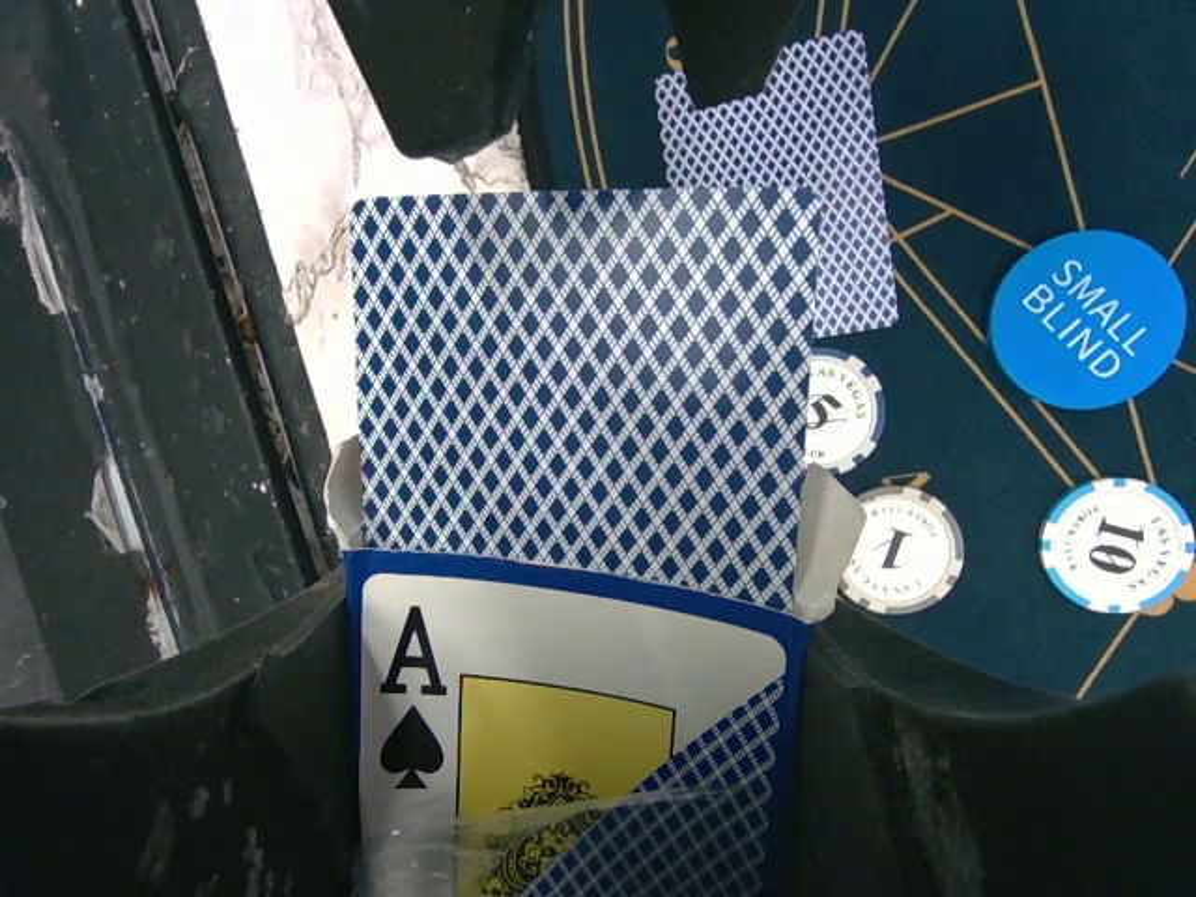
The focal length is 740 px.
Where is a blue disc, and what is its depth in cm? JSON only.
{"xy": [1088, 318], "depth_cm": 20.5}
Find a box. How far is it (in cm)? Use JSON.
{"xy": [563, 731], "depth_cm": 10.1}
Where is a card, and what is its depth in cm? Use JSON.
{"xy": [582, 374], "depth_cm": 9.3}
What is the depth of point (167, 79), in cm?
27.3
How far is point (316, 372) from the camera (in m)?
0.266
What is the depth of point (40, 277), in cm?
28.2
